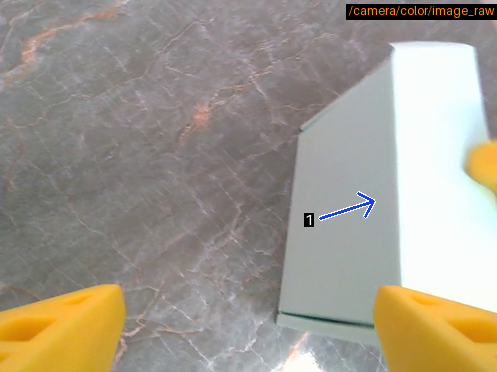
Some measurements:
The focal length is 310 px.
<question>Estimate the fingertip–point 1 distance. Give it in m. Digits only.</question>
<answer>0.090</answer>
